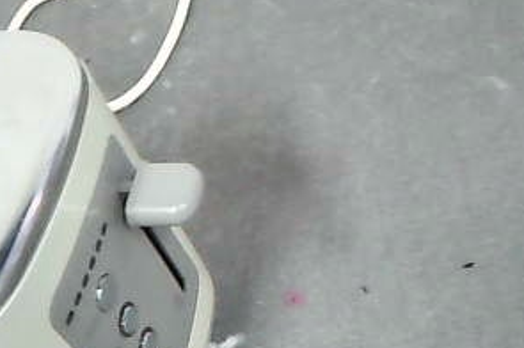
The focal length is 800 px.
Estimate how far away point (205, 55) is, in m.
0.55
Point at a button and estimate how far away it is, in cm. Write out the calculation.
Pixel: (166, 194)
Opposite edges: (128, 194), (201, 194)
Span in the image = 201 − 128 = 73 px
Actual span ≈ 2.9 cm
Distance from the camera = focal length × actual span / span in the image = 800 × 2.9 / 73 = 31.8 cm
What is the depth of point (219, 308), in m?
0.43
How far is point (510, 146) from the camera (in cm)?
42.9
